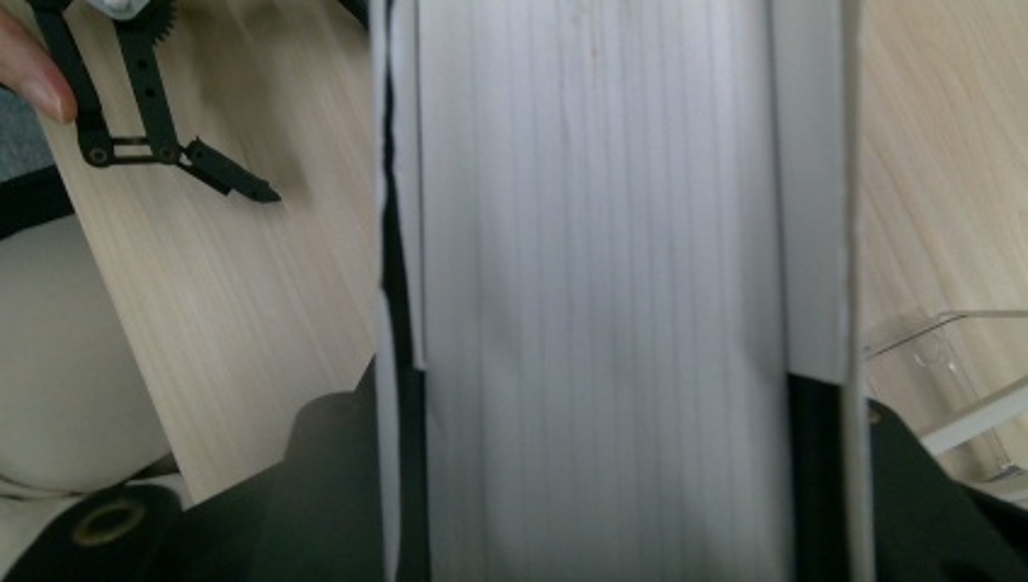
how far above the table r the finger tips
The fingertips are 0.140 m off the table.

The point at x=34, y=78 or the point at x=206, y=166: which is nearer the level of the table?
Of the point at x=34, y=78 and the point at x=206, y=166, the point at x=206, y=166 is lower.

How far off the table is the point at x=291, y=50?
Relative to the table, the height of the point at x=291, y=50 is 0.000 m.

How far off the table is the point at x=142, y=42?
Measured up from the table, the point at x=142, y=42 is at 0.064 m.

